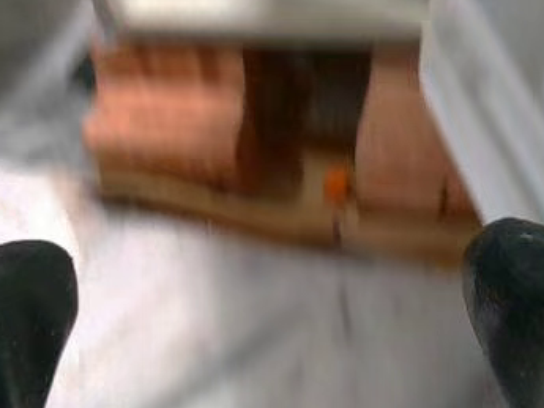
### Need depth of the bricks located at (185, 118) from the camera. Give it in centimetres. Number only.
82.1

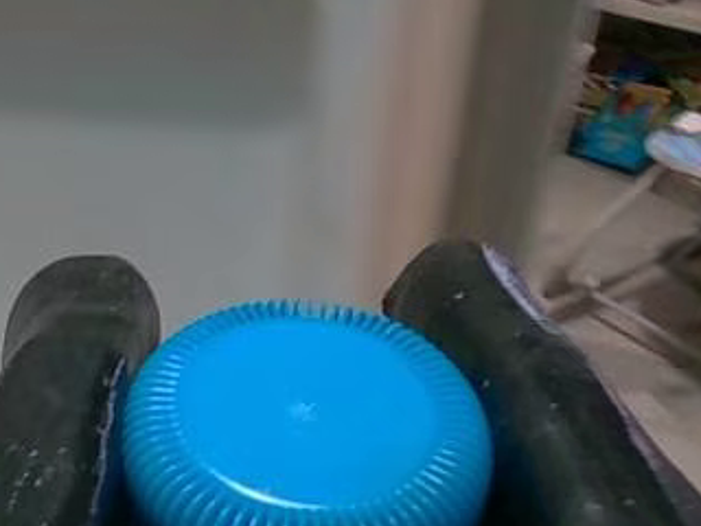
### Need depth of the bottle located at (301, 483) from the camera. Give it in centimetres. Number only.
6.5

